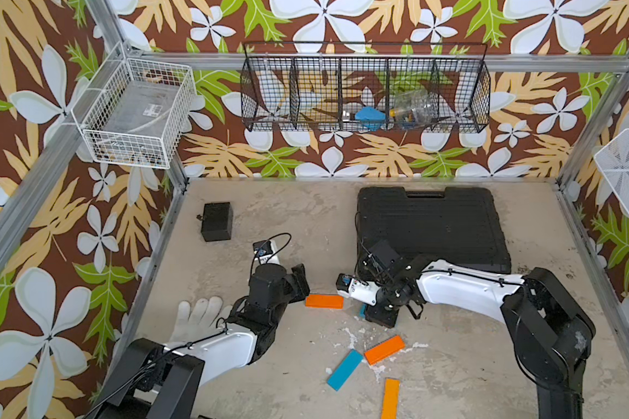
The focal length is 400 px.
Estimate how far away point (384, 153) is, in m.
1.19
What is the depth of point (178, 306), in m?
0.96
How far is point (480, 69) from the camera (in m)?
0.94
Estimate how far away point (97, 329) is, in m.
0.86
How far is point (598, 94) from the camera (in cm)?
104.5
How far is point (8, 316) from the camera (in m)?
0.63
